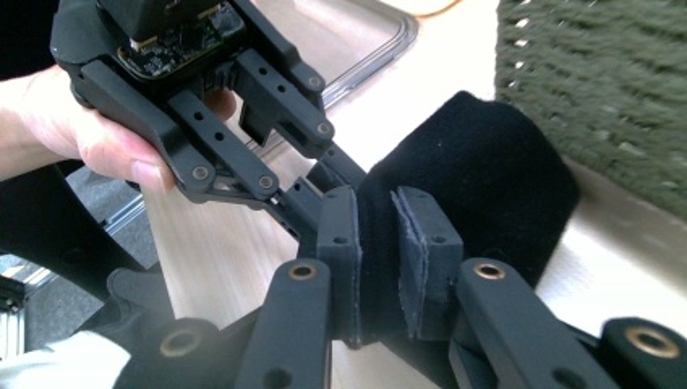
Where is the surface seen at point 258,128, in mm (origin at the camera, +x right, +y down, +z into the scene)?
(-41, -31, 172)

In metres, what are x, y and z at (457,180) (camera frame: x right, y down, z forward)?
(0.029, -0.003, 0.087)

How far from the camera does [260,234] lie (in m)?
0.197

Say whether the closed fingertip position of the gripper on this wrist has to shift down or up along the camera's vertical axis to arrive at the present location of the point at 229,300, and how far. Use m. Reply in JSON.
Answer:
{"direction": "down", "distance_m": 0.048}

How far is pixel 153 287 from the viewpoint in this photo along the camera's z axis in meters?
0.288

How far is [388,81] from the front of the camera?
0.766ft

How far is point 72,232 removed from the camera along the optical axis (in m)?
0.374

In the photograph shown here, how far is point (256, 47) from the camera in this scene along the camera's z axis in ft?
0.489

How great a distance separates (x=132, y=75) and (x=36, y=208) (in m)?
0.321

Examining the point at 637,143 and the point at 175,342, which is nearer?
the point at 175,342

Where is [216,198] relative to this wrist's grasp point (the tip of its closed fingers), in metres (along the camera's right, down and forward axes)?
(-0.054, -0.005, 0.013)

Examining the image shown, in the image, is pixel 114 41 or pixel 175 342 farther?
pixel 114 41

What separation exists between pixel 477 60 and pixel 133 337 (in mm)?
317

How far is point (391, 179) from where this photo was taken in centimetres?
9.2

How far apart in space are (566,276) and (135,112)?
166 mm

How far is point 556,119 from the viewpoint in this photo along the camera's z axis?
0.156m

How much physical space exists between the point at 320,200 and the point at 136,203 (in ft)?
4.543

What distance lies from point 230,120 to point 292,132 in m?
0.131

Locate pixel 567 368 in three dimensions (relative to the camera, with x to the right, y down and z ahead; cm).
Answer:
(2.8, 2.2, 4.4)

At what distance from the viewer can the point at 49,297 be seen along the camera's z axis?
1163mm

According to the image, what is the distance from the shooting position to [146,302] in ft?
0.943

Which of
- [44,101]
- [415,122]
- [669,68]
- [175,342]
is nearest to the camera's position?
[175,342]

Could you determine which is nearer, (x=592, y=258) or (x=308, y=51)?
(x=592, y=258)

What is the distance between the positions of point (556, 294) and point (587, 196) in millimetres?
46

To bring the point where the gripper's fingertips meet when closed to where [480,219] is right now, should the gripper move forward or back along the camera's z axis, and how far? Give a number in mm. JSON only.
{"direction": "back", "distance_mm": 23}

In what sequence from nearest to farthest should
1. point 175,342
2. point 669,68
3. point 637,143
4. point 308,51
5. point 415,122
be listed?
point 175,342
point 669,68
point 637,143
point 415,122
point 308,51

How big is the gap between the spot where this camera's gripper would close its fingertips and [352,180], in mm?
33
